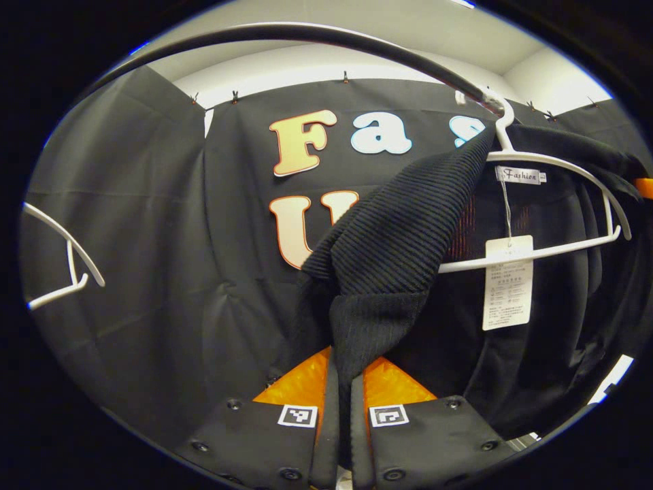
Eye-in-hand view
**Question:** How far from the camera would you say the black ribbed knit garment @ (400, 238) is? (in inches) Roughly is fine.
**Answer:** roughly 4in

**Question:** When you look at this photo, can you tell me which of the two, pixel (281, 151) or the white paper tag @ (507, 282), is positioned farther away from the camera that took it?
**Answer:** pixel (281, 151)

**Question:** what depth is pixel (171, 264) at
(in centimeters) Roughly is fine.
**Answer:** roughly 56cm

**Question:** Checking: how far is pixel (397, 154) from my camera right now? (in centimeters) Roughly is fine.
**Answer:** roughly 72cm

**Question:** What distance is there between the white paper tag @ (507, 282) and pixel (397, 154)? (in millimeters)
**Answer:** roughly 733mm

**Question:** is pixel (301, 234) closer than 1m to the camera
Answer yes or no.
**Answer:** yes

